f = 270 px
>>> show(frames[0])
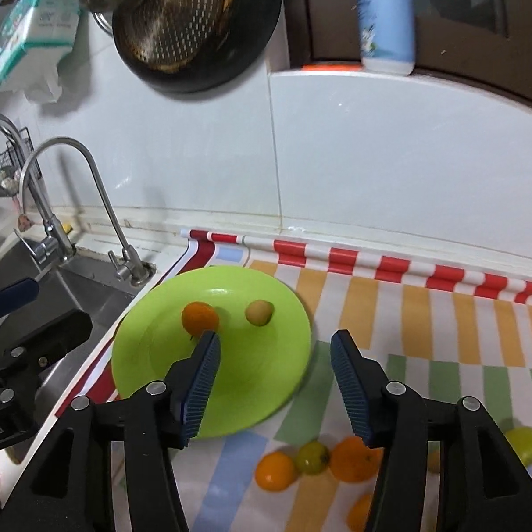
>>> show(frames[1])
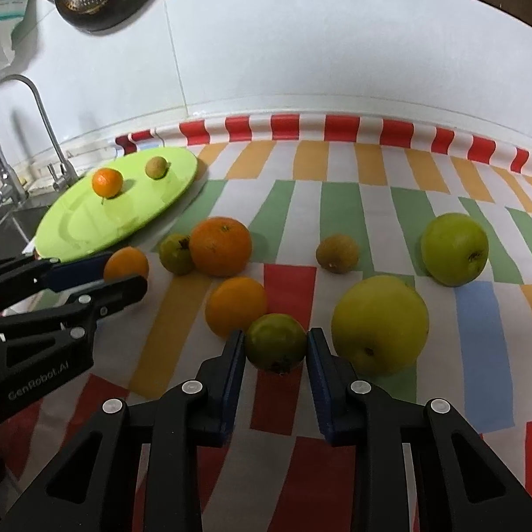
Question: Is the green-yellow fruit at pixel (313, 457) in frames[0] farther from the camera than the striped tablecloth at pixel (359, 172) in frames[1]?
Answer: No

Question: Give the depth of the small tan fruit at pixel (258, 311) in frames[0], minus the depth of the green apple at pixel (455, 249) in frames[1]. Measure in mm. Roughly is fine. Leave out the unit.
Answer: 145

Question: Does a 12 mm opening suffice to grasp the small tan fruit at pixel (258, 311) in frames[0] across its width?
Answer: No

